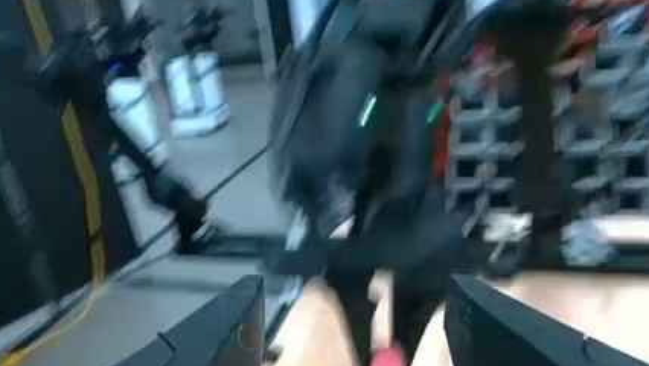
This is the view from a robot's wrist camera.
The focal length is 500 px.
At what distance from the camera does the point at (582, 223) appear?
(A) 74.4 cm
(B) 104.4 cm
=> A
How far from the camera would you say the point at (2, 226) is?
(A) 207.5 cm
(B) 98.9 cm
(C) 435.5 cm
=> A
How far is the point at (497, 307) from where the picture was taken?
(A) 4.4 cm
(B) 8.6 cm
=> B
